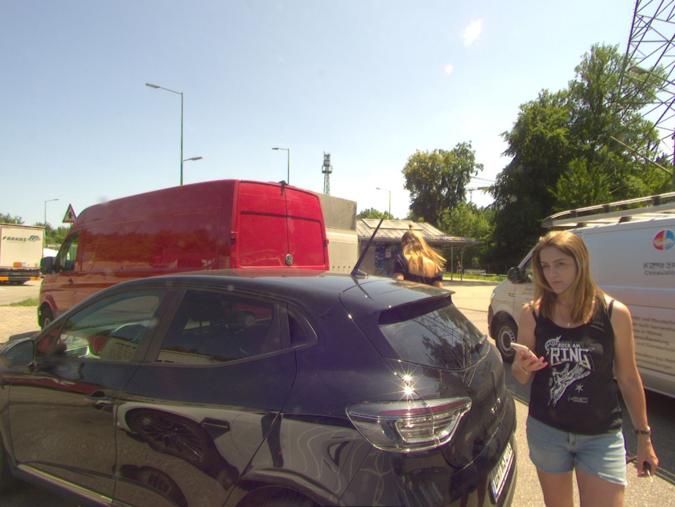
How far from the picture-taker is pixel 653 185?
185 ft

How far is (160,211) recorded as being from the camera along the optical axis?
19.7 feet

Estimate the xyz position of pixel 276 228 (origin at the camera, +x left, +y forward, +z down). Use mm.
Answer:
(798, 5459, -312)

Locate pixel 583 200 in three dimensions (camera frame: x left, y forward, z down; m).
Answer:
(-18.62, 30.55, -3.83)

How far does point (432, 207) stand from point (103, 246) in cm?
6029

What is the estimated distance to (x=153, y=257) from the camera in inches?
233

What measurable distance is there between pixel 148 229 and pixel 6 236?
29396 millimetres

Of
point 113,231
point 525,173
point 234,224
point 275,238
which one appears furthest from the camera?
point 525,173

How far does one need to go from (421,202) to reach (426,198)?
270 centimetres

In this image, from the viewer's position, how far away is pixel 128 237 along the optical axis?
6.48m

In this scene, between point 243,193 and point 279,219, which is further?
point 279,219

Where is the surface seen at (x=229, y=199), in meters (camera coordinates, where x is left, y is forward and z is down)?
(1.31, 5.10, -0.62)

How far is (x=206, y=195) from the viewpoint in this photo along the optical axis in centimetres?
537

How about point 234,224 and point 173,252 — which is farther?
point 173,252

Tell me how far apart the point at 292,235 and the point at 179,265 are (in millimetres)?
1519

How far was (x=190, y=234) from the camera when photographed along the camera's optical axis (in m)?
5.48

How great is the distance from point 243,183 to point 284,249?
97cm

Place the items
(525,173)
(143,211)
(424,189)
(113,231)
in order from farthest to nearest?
(424,189) > (525,173) > (113,231) > (143,211)

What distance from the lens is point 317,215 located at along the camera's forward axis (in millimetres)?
6141

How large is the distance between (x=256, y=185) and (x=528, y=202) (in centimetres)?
4879

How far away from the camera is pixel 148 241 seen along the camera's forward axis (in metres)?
6.09

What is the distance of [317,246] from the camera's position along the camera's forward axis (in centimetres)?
607

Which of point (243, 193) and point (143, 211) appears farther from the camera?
point (143, 211)
